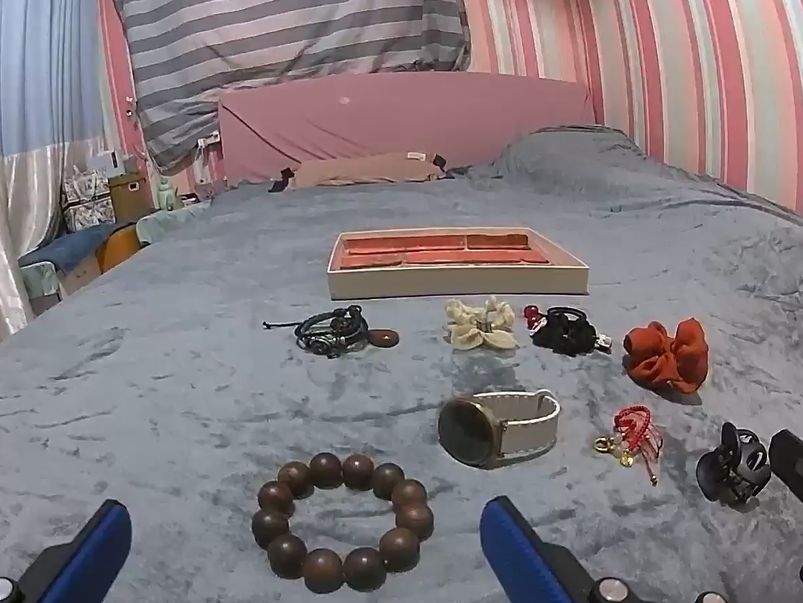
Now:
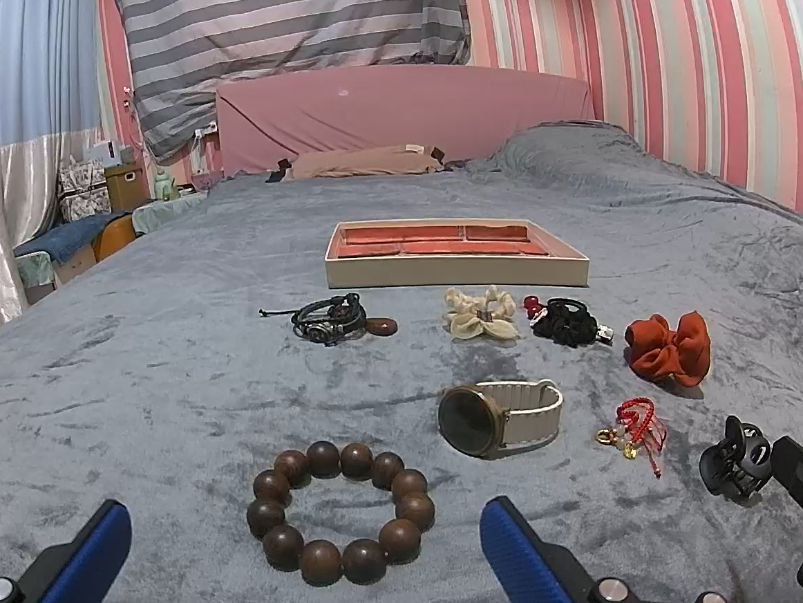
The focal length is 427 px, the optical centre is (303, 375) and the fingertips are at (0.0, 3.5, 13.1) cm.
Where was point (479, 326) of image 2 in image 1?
[478, 336]
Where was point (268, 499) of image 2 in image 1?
[272, 509]
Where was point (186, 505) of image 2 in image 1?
[192, 514]
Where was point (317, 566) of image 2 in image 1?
[319, 573]
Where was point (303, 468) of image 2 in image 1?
[305, 479]
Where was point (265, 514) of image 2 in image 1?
[270, 523]
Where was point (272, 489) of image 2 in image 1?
[276, 500]
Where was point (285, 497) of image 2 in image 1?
[289, 507]
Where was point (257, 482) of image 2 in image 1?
[261, 493]
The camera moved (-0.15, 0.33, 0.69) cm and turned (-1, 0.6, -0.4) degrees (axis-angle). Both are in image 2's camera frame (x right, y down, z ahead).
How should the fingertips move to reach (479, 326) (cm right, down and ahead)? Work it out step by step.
Same point in image 1: (478, 336)
Lens distortion: small
Without the rotation = (478, 336) rotated by (1, -0.6, 0.4) degrees = (473, 330)
Disparity in x = 473 - 479 = -6 px, too small to triangulate
Depth ~ 33.6 cm
Right of the camera ~ 14.8 cm
Down from the camera ~ -4.1 cm
From the fingertips = (right, down, depth) - fingertips = (14.8, -4.1, 33.6) - (0.0, 3.5, 13.1) = (14.8, -7.6, 20.5) cm
Between the fingers? no
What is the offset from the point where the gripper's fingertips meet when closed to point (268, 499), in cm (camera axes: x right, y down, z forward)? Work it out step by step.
Same point in image 1: (272, 509)
Lens distortion: small
Without the rotation = (272, 509) rotated by (1, -0.6, 0.4) degrees = (267, 501)
Disparity in y = 501 - 499 = 2 px, too small to triangulate
Depth ~ 20.5 cm
Right of the camera ~ -1.7 cm
Down from the camera ~ 6.2 cm
From the fingertips = (right, down, depth) - fingertips = (-1.7, 6.2, 20.5) - (0.0, 3.5, 13.1) = (-1.7, 2.7, 7.4) cm
Between the fingers? no
